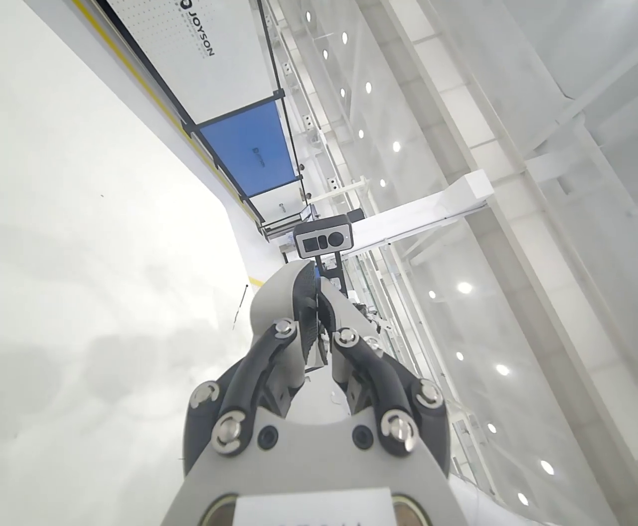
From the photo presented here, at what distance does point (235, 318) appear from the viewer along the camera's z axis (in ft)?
1.661

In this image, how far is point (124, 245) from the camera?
26.7 centimetres

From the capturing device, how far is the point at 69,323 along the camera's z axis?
180mm

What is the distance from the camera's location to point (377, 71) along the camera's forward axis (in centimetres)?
404.0

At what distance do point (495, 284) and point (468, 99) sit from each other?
101.11 inches

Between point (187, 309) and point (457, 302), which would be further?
point (457, 302)

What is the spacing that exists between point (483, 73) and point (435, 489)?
4228mm

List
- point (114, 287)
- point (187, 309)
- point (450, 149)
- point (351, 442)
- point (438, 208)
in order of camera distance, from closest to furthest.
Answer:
point (351, 442)
point (114, 287)
point (187, 309)
point (438, 208)
point (450, 149)

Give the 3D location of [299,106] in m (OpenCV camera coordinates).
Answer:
(-0.354, -3.965, 5.204)

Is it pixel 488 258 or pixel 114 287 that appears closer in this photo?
pixel 114 287

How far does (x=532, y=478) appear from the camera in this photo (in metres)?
3.402

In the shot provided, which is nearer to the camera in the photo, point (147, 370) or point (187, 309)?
point (147, 370)

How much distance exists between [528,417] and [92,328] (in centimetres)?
507.9

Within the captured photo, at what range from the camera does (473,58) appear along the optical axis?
8.985ft

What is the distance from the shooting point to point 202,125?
2.096m

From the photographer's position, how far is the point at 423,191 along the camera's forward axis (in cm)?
416.3

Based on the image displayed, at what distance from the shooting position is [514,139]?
8.622 ft

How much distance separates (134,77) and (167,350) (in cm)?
201.4

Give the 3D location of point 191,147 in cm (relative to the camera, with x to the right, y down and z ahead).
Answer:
(-112.0, -118.1, 202.8)

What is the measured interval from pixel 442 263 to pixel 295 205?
9.820 feet

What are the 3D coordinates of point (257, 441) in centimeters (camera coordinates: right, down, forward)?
(-1.6, 4.6, 6.3)

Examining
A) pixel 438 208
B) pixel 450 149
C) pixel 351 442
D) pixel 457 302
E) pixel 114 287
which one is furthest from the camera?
pixel 457 302

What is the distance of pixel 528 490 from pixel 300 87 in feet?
29.485
